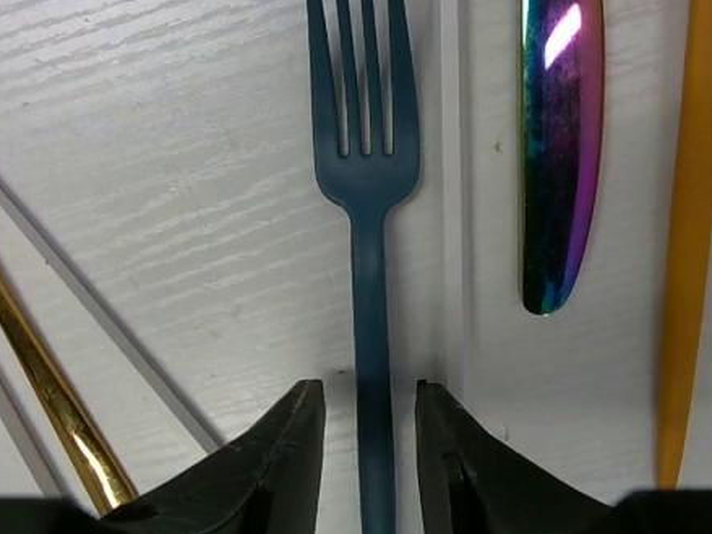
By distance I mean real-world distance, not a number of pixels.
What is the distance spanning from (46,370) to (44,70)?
7.2 centimetres

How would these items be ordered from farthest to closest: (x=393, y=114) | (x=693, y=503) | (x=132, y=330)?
(x=132, y=330) > (x=393, y=114) > (x=693, y=503)

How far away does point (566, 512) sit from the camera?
0.230 ft

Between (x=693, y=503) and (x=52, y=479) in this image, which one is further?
(x=52, y=479)

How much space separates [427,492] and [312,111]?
8.1 centimetres

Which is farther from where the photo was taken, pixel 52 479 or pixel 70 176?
pixel 52 479

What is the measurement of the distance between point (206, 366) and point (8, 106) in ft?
0.24

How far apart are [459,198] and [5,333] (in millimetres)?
116

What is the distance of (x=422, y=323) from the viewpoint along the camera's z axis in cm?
14.8

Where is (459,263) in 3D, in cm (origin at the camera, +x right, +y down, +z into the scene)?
(2.3, -0.1, 14.3)

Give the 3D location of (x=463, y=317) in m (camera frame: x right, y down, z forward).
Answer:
(0.025, 0.012, 0.146)

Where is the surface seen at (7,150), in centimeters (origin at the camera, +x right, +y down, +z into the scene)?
(-7.9, -2.6, 14.8)

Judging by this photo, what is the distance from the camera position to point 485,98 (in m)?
0.13

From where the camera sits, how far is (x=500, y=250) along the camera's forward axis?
142 millimetres

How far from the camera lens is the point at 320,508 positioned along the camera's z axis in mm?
164

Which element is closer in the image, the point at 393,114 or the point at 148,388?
the point at 393,114

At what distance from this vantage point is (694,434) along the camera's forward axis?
0.15 m

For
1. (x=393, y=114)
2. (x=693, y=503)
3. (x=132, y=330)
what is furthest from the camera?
(x=132, y=330)

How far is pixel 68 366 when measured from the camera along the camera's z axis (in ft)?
0.53

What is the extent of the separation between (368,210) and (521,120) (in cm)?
3.6

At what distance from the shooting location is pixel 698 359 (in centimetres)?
14.3

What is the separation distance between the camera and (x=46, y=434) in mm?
167

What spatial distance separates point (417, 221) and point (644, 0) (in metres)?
0.06
